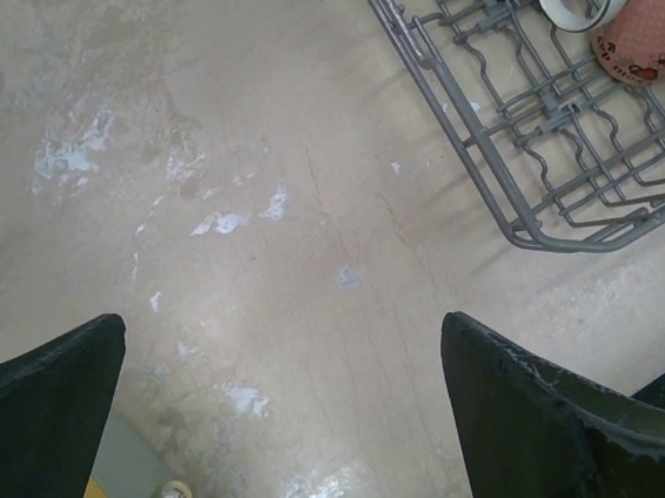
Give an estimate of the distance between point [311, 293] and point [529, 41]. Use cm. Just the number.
23.5
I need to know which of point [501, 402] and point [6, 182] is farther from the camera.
point [6, 182]
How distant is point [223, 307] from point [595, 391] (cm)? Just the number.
30.3
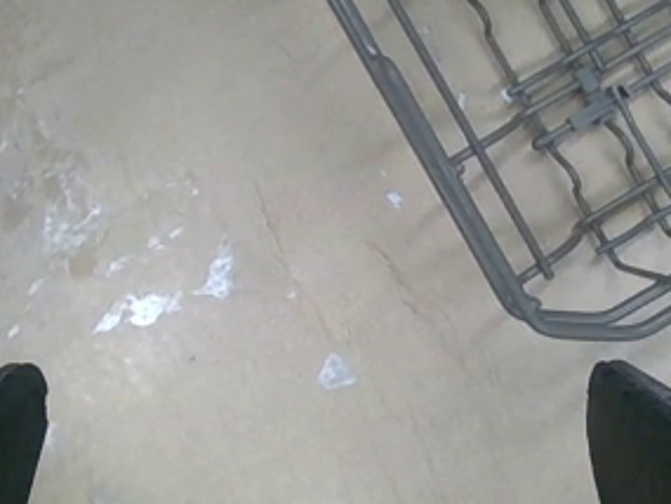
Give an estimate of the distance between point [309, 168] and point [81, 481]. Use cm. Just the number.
17.8
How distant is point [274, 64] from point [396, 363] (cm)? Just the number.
14.9
